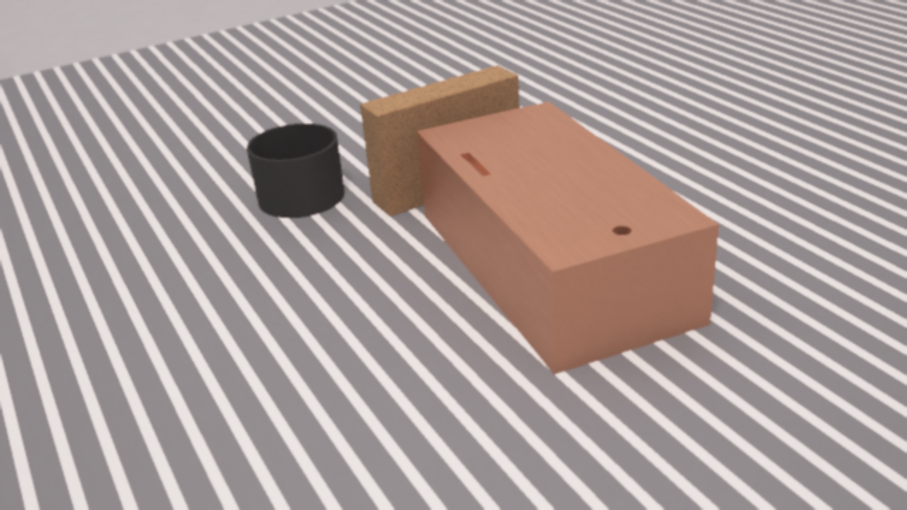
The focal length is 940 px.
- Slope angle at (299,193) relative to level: 89°
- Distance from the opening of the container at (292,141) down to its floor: 0.032 metres
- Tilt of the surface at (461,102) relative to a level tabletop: 90°
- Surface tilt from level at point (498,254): 90°
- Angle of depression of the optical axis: 31°
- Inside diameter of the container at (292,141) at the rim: 0.046 metres
